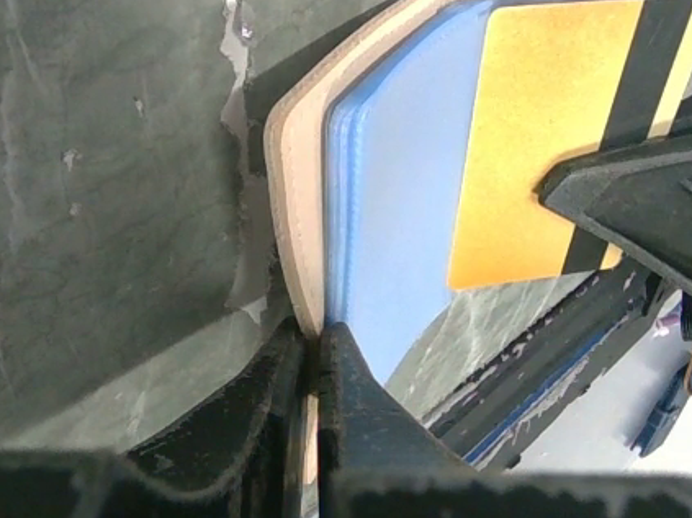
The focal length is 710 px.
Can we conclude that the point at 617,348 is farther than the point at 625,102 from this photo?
Yes

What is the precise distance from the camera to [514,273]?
0.656 feet

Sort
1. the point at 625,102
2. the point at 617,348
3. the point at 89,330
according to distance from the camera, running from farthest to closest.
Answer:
the point at 617,348 > the point at 625,102 > the point at 89,330

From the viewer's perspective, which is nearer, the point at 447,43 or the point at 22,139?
the point at 22,139

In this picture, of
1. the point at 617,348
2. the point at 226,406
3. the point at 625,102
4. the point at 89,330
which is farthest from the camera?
the point at 617,348

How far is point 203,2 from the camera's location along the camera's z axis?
0.108 meters

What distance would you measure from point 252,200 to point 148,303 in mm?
28

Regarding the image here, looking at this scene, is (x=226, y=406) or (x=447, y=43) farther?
(x=447, y=43)

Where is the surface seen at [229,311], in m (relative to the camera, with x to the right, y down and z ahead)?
(-0.025, 0.011, 0.153)

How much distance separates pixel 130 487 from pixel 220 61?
9.1cm

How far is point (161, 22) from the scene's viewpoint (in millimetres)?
105

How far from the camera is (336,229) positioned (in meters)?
0.134

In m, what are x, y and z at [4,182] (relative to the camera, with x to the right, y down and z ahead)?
(-0.049, -0.011, 0.100)

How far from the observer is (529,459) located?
42.1 cm

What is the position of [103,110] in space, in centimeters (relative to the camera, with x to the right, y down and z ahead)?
(-3.6, -2.2, 10.6)

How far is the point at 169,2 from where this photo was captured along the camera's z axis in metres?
0.104

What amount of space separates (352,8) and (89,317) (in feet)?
0.244

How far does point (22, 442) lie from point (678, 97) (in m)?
0.168

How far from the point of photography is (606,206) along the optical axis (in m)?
0.184

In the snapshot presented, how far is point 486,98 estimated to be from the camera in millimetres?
161

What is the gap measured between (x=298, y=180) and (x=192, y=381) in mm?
58

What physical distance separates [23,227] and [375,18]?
0.240ft

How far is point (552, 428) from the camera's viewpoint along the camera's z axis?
425mm
